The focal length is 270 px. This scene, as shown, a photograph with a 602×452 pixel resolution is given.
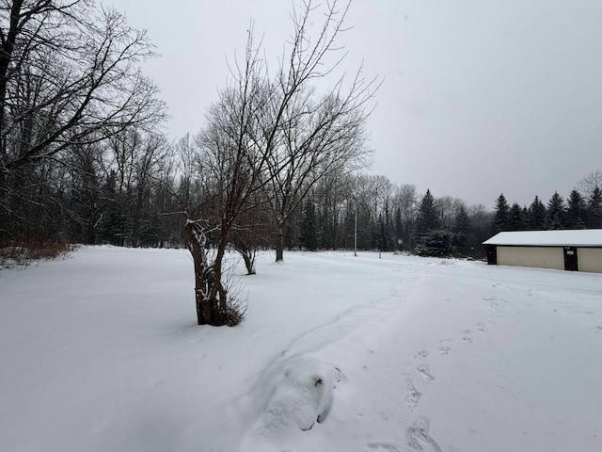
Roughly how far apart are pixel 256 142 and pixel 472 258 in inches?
1359

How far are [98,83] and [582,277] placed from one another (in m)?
24.4

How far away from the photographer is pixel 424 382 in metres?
2.89

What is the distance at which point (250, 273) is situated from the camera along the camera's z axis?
9.21 m

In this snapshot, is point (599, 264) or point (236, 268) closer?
point (236, 268)

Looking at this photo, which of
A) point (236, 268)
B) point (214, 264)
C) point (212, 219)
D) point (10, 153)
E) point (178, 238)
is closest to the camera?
point (214, 264)

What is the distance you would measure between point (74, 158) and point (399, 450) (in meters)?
10.2

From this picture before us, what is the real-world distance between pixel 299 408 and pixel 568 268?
25434 millimetres

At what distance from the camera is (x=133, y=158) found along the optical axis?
91.2ft

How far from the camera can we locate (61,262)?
32.6ft

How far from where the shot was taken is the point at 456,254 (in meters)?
37.2

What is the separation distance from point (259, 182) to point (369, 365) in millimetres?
2864

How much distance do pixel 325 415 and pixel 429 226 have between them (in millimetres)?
39790

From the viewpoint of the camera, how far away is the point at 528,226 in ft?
124

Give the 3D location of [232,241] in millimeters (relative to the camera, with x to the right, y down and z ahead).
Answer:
(-2292, 522, 8922)

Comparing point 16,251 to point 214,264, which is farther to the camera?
point 16,251

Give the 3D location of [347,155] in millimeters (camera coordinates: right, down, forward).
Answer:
(2452, -3690, 13977)

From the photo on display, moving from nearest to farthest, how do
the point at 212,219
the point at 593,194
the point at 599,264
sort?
the point at 212,219, the point at 599,264, the point at 593,194

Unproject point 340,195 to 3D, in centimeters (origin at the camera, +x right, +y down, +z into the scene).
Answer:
(656, -514, 4459)

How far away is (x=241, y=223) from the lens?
29.1 ft

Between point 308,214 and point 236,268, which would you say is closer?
point 236,268

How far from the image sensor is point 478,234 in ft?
139

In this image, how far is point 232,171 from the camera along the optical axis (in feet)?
13.5
